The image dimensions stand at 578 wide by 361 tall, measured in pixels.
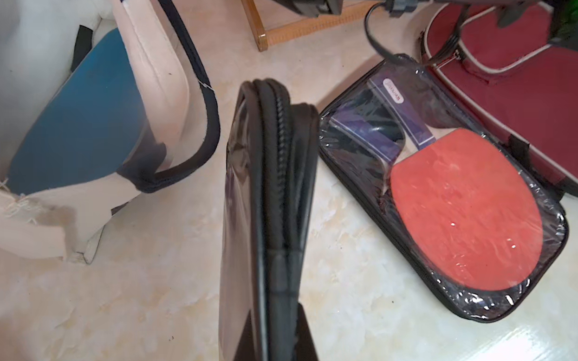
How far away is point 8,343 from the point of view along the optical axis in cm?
33.9

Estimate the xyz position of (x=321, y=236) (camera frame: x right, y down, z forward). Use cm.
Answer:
(3.6, 5.8, 37.5)

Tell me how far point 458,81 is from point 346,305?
28.3 cm

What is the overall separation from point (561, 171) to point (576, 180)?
15 mm

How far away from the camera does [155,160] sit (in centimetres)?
22.8

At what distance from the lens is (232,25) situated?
0.454 m

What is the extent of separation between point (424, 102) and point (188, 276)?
33.9 cm

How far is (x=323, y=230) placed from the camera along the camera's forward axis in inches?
14.82

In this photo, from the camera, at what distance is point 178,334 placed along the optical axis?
0.345 m

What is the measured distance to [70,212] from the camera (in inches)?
9.30

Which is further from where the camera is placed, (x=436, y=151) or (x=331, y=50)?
(x=331, y=50)

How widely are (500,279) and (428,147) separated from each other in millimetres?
141

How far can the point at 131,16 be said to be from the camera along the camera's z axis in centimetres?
23.3

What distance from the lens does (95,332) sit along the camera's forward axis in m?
0.343

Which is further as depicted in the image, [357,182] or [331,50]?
[331,50]

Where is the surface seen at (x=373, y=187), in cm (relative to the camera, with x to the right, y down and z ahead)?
(9.6, 0.5, 37.0)

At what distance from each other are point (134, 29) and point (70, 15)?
270 mm

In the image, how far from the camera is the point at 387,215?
360 mm

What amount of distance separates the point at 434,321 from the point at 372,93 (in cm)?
24.3

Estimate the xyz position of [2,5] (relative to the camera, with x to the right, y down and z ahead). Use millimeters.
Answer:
(-316, -180, 302)

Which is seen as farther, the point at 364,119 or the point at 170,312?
the point at 364,119
